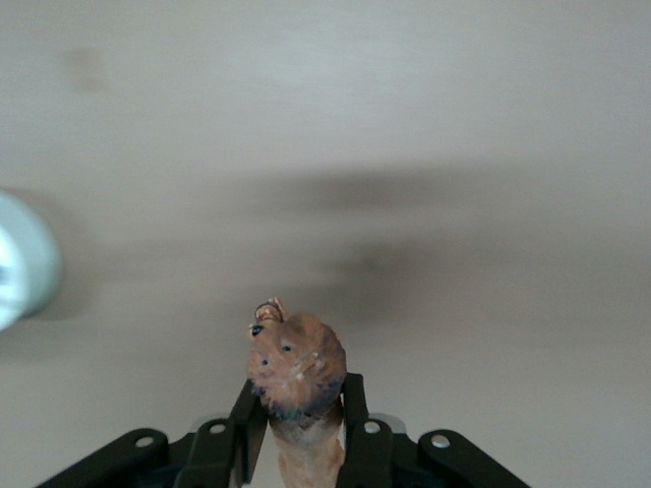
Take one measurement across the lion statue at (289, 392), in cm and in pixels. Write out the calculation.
Real size ~ 2.9 cm
Edges: (254, 392), (340, 392)
Apparent size = 340 - 254 = 86 px
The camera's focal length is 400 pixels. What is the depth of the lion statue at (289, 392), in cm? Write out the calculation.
Depth = focal length * real size / apparent size = 400 * 2.9 / 86 = 13.5 cm
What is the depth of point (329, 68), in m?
0.273
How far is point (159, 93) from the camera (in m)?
0.283
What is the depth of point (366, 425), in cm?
11.8
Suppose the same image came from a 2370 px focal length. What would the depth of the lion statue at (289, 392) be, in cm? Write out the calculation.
Depth = focal length * real size / apparent size = 2370 * 2.9 / 86 = 79.9 cm
